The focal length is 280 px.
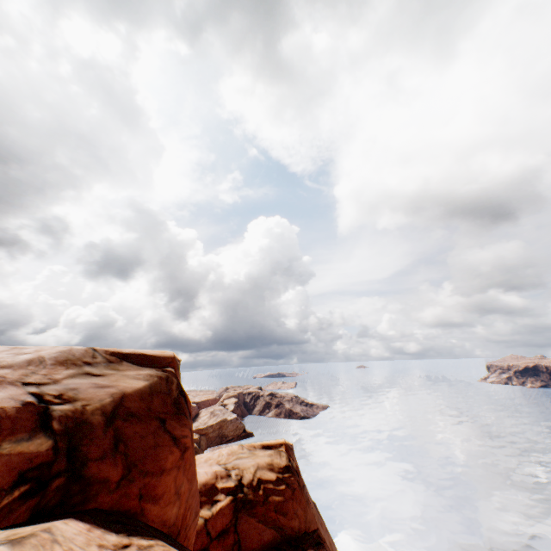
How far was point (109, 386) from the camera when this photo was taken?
8.35 m

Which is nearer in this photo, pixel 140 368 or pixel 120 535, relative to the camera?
pixel 120 535

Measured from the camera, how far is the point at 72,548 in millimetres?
4414

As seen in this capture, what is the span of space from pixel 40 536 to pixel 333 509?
60.5 metres

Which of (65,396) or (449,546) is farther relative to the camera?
(449,546)

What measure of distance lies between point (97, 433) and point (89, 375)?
2.30 metres

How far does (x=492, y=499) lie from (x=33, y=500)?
236 ft

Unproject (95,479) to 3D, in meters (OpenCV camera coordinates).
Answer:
(-3.95, 4.50, 6.07)

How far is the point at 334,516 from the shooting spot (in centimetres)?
4731

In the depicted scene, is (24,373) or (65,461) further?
(24,373)

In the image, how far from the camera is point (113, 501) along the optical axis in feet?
20.8

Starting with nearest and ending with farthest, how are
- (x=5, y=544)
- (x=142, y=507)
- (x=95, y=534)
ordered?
(x=5, y=544), (x=95, y=534), (x=142, y=507)

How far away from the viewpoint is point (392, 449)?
75188mm

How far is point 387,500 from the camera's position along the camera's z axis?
168 feet

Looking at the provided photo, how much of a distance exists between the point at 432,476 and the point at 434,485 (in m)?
4.03

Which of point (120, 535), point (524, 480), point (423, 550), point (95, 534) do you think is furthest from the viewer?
point (524, 480)

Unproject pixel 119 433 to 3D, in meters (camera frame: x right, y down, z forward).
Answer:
(-4.13, 4.18, 7.29)

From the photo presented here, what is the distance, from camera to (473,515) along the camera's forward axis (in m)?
45.5

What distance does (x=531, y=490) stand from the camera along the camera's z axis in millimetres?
51812

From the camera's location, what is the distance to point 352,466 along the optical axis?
2613 inches

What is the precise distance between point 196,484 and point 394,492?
62.5 meters

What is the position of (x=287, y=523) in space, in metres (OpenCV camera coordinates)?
(0.82, 17.59, 19.52)

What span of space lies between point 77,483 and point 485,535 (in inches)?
2370
